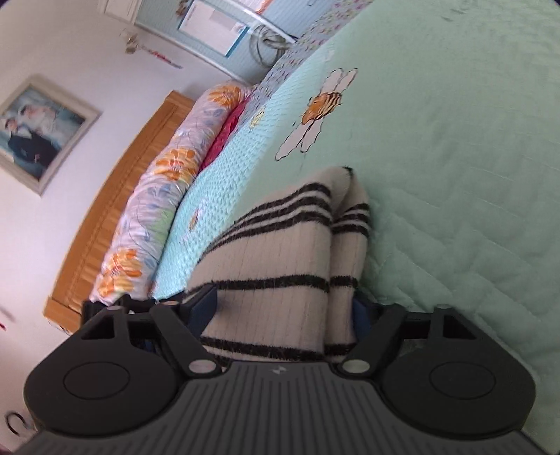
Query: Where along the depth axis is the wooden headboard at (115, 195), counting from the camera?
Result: 1280 mm
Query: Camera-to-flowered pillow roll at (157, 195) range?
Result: 1011 mm
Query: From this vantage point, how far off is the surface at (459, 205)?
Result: 108 mm
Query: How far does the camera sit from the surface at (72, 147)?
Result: 1284 mm
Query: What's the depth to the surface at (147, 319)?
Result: 77 mm
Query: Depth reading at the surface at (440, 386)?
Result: 44 mm
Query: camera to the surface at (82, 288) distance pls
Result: 1042 mm
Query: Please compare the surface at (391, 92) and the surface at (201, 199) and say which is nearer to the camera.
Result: the surface at (391, 92)
